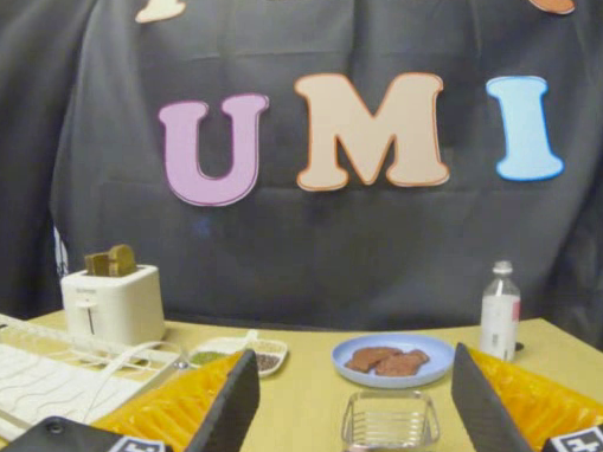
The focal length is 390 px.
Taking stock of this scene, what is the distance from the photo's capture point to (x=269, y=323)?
93.6 centimetres

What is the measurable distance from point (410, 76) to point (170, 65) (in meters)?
0.664

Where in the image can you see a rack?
[18, 363]

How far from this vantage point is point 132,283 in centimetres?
59.4

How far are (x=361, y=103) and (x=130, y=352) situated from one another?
0.778 meters

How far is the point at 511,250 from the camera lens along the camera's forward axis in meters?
0.787

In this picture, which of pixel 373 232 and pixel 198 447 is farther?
pixel 373 232

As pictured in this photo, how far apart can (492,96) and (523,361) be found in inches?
27.60

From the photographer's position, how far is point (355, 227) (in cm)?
88.9

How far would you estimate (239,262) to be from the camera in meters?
0.945

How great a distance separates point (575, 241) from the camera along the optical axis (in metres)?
0.740

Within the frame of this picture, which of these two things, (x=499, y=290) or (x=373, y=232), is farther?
(x=373, y=232)

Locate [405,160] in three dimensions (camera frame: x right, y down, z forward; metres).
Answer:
(0.239, -0.175, 0.863)

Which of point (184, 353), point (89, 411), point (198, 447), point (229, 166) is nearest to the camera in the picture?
point (198, 447)

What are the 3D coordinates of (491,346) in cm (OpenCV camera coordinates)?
(27.8, 21.5, 51.2)

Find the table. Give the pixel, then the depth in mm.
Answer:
[301,427], 414 mm

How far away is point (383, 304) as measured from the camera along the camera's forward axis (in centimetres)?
87.4

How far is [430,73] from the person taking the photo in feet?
2.783

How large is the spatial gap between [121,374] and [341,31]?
1002 millimetres
